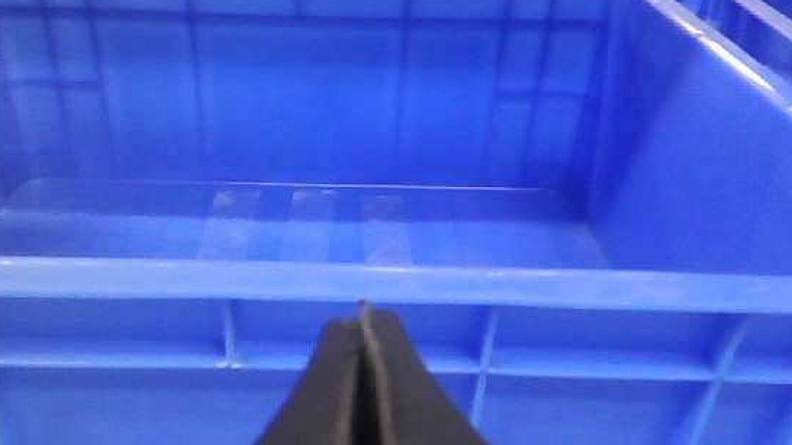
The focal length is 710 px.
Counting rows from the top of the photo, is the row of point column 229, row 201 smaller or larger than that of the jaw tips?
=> Smaller
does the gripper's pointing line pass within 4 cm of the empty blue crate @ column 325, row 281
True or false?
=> True
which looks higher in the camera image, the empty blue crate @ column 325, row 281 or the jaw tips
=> The empty blue crate @ column 325, row 281
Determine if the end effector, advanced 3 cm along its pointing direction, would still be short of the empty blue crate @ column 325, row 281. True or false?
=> True
